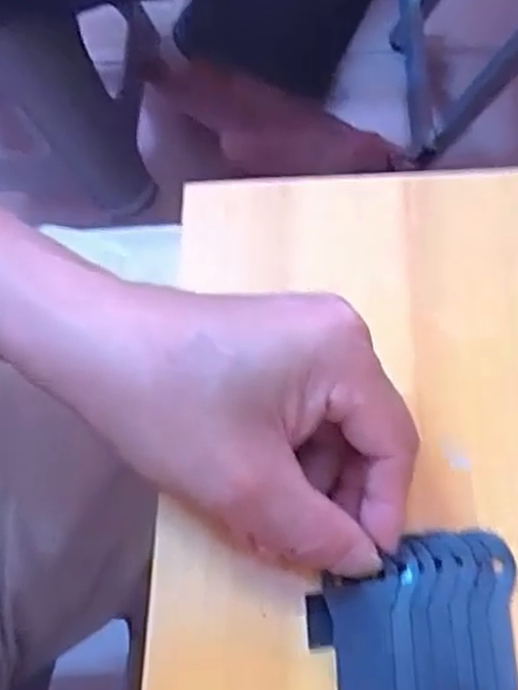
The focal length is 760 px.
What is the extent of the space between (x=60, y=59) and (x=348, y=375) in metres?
0.742

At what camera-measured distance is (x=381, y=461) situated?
0.807 ft

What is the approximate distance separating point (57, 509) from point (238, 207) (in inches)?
6.79

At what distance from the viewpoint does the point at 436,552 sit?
10.34 inches

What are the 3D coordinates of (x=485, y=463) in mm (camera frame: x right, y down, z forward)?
(85, 45, 276)

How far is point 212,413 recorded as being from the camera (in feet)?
0.759

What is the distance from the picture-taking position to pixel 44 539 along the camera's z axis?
0.400 m

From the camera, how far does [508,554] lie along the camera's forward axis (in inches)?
10.24

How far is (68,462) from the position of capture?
389 millimetres

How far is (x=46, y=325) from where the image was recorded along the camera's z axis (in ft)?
0.814

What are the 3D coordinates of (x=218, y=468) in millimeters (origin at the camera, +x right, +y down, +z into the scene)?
(-11, 37, 233)

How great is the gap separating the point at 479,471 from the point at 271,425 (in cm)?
9.0

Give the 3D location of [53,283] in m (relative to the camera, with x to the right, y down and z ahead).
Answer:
(-0.063, -0.019, 0.259)

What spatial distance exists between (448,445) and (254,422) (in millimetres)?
90

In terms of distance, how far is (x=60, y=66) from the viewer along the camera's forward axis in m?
0.875

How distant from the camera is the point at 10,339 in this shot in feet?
0.830

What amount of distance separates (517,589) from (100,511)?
0.217m

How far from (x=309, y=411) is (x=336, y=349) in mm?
22
